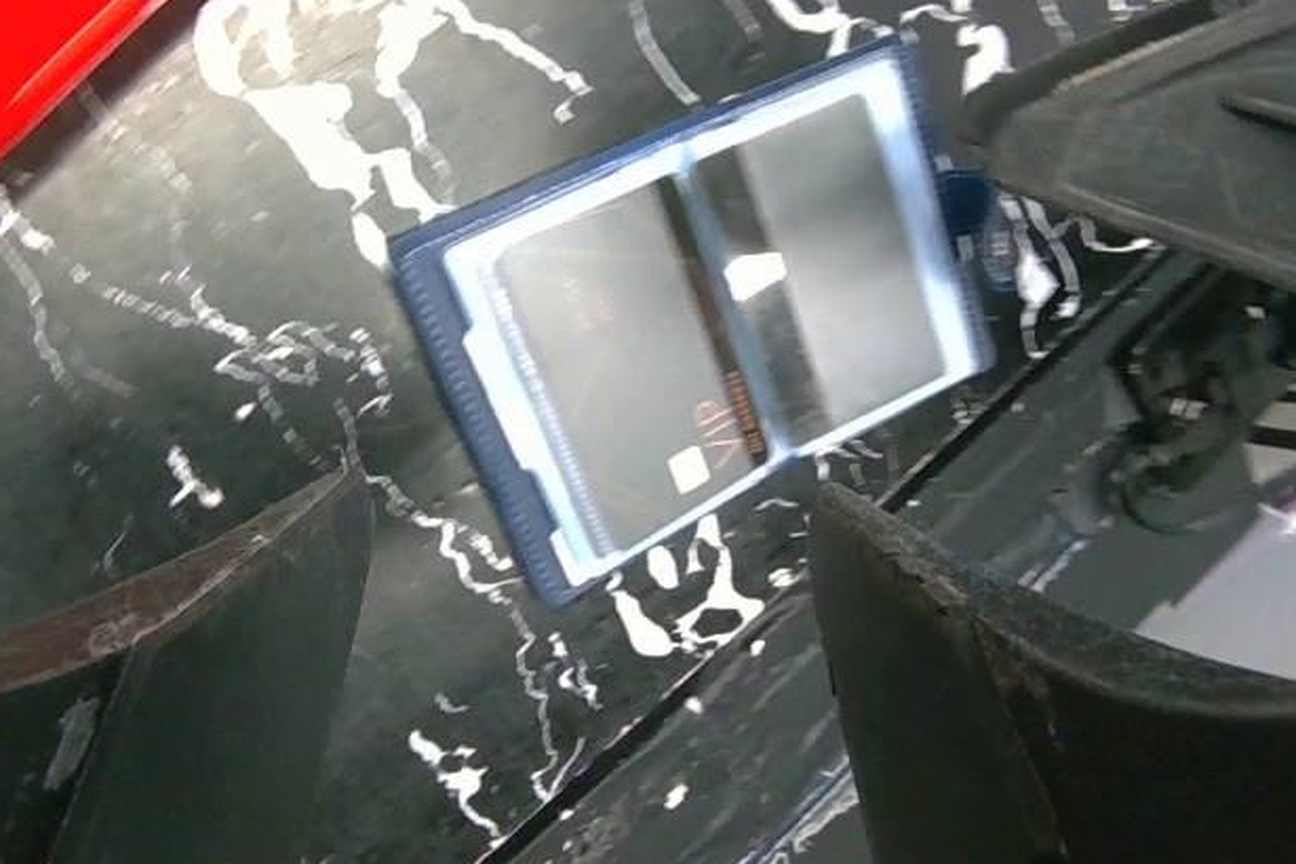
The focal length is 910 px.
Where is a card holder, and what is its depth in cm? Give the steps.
Location: (690, 308)
Endpoints: (459, 429), (942, 219)
Size in pixels = √((942 - 459)² + (429 - 219)²) = 527 px
True size ≈ 14.8 cm
Distance = focal length · true size / size in pixels = 910 · 14.8 / 527 = 25.6 cm
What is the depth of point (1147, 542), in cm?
35.1
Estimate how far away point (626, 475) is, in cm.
24.1
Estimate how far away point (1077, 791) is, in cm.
6.8
